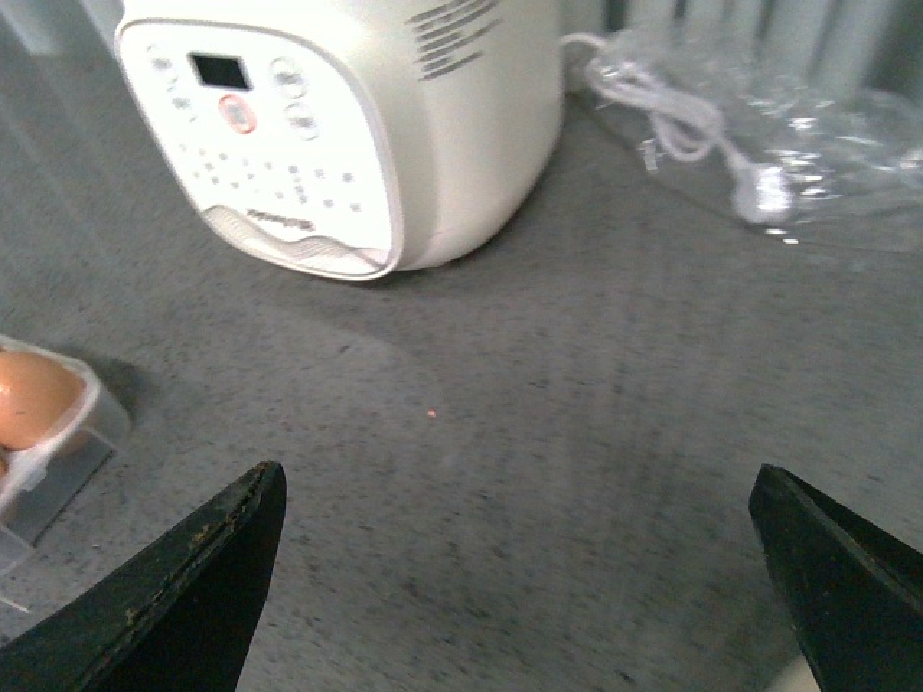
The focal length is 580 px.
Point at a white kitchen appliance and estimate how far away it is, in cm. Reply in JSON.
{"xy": [348, 137], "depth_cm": 24.9}
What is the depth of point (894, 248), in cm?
31.9
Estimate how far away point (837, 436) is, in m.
0.248
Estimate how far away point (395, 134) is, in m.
0.249
